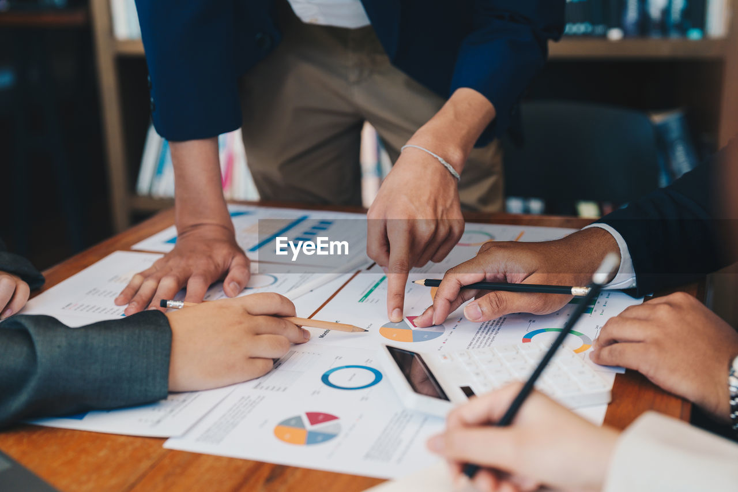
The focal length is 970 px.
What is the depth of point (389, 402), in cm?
71.4
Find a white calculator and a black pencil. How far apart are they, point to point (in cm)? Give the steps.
White calculator: at (488, 375), depth ≈ 72.5 cm
Black pencil: at (556, 344), depth ≈ 63.4 cm
Offset in the image plane ≈ 4.7 cm
Depth offset = 72.5 - 63.4 = 9.1 cm
Distance = √(offset in the image plane² + depth offset²) = √(4.7² + 9.1²) = 10.2 cm
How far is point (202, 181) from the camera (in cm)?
106.7
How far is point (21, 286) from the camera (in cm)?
89.5
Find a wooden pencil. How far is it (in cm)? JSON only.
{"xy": [289, 318], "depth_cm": 80.6}
